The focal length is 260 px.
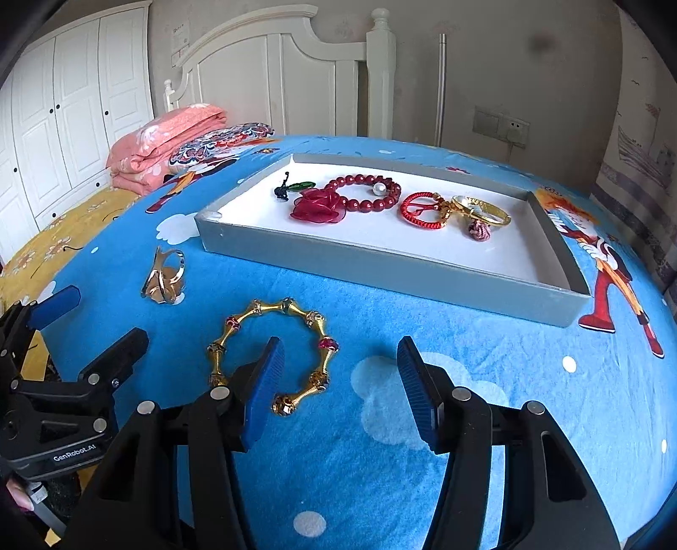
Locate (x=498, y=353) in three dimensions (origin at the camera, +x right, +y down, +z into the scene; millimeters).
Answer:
(89, 41, 125)

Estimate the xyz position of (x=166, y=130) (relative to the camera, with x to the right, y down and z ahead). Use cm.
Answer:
(-73.0, -62.6, 77.8)

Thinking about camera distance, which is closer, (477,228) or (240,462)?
(240,462)

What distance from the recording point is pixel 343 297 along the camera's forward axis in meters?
0.161

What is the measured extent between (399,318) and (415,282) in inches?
0.91

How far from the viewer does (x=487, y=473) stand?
0.137ft

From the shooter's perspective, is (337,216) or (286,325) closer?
(286,325)

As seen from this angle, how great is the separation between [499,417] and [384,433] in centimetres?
5.2

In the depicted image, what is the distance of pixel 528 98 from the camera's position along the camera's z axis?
1.519 feet

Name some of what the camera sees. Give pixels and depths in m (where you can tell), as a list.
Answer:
- grey tray (381, 262): 0.147 m
- blue cartoon cloth (546, 370): 0.111 m
- red flower (317, 205): 0.211 m
- red cord bracelet (419, 212)
- red bead bracelet (364, 191)

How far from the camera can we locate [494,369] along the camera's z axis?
0.118 metres

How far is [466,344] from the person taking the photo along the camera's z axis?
5.17 inches

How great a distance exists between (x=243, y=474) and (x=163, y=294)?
11.8 centimetres

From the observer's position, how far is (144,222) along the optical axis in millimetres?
259

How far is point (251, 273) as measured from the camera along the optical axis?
0.179 meters

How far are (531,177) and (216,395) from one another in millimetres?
562

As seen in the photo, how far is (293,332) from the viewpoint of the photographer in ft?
0.461
